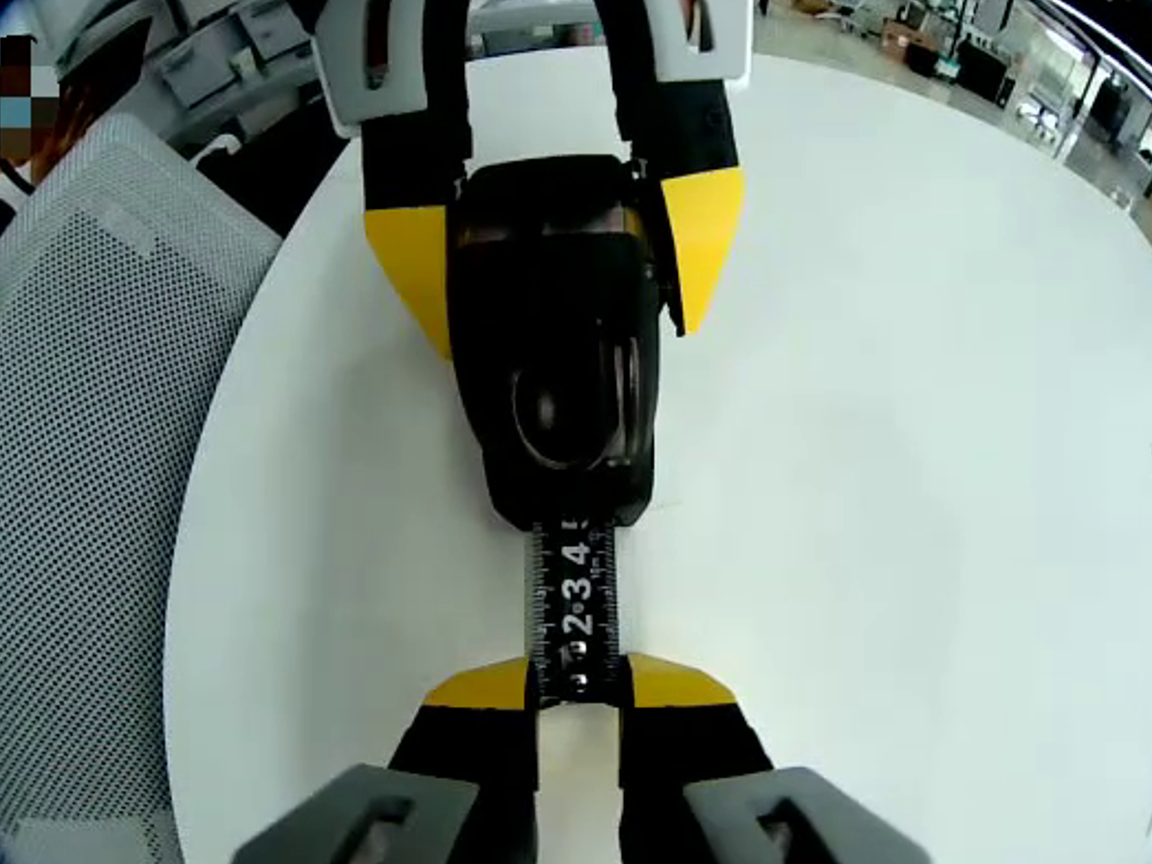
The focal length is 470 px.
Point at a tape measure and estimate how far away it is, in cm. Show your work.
Location: (573, 640)
Edges: (529, 613), (615, 613)
Span in pixels = 615 - 529 = 86 px
Real span ≈ 2.2 cm
Distance from the camera = focal length * real span / span in pixels = 470 * 2.2 / 86 = 12.0 cm
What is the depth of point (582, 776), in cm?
11.1
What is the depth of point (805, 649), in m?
0.122
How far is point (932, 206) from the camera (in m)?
0.211
